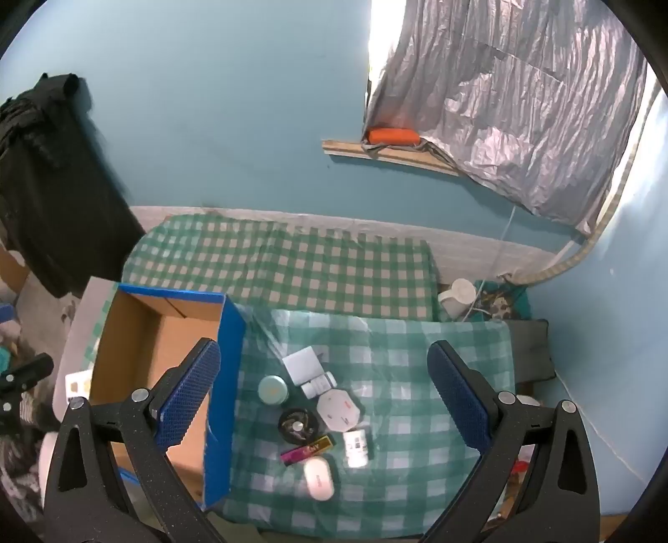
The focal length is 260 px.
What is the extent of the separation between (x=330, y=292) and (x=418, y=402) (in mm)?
525

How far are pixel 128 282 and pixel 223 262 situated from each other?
1.429 ft

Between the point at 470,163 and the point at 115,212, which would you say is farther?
the point at 115,212

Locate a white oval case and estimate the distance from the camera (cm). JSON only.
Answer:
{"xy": [318, 477], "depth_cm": 27.3}

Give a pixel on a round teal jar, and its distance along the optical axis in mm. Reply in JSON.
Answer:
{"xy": [272, 390], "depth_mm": 312}

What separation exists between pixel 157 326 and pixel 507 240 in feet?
3.909

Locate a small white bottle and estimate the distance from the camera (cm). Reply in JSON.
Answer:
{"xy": [320, 384], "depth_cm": 35.2}

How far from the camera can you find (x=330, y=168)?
2.474 feet

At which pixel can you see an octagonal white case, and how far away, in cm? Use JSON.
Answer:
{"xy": [339, 409], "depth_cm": 33.6}

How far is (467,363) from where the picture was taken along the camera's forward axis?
1.253 ft

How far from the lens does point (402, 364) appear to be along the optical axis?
1.282 ft

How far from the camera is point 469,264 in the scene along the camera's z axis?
3.385 ft

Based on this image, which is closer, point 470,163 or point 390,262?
point 470,163

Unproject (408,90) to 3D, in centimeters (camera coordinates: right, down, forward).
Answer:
(22.7, -48.3, 54.3)

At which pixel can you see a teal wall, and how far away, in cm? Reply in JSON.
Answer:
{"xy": [230, 125], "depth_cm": 64.7}

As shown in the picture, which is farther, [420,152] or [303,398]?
[420,152]

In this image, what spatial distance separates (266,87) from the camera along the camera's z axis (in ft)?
1.774

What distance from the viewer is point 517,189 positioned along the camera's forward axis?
577mm

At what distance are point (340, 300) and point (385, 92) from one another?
0.641 metres

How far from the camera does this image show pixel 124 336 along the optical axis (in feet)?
1.135

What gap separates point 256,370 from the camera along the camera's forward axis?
38.5cm

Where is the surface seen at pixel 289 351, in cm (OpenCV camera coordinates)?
(-5.5, 13.3, 40.3)

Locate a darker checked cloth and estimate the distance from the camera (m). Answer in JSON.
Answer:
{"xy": [284, 266], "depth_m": 0.875}
